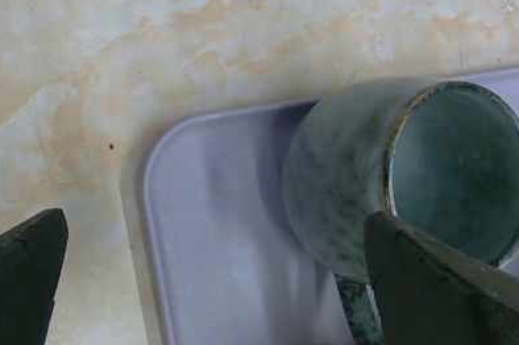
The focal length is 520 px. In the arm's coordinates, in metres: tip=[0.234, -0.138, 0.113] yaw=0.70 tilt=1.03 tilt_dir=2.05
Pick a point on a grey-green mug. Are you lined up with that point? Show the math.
Grey-green mug: at (426, 150)
Going straight down, the gripper lands at: (146, 223)
Offset right in the image ≈ 0.135 m
Offset up in the image ≈ 0.036 m
Image right, in the arm's axes = (cos(yaw), sin(yaw)) = (cos(0.70), sin(0.70)) = (0.765, 0.644)
Image up, in the arm's axes = (-sin(yaw), cos(yaw)) = (-0.644, 0.765)
Move = offset right · image right + offset up · image up = 0.135 · (0.765, 0.644) + 0.036 · (-0.644, 0.765) = (0.080, 0.114) m
New position = tip + move = (0.234, -0.138) + (0.080, 0.114) = (0.314, -0.024) m
Length of the move = √(0.080² + 0.114²) = 0.139 m
Lined up (within 0.02 m)? 0.139 ≥ 0.02, so no
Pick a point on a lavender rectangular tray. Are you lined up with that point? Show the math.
Lavender rectangular tray: at (248, 306)
Going straight down, the gripper lands at: (146, 223)
Offset right in the image ≈ 0.053 m
Offset up in the image ≈ -0.041 m
Image right, in the arm's axes = (cos(yaw), sin(yaw)) = (cos(0.70), sin(0.70)) = (0.765, 0.644)
Image up, in the arm's axes = (-sin(yaw), cos(yaw)) = (-0.644, 0.765)
Move = offset right · image right + offset up · image up = 0.053 · (0.765, 0.644) + (-0.041) · (-0.644, 0.765) = (0.067, 0.003) m
New position = tip + move = (0.234, -0.138) + (0.067, 0.003) = (0.301, -0.135) m
Length of the move = √(0.067² + 0.003²) = 0.067 m
Lined up (within 0.02 m)? 0.067 ≥ 0.02, so no
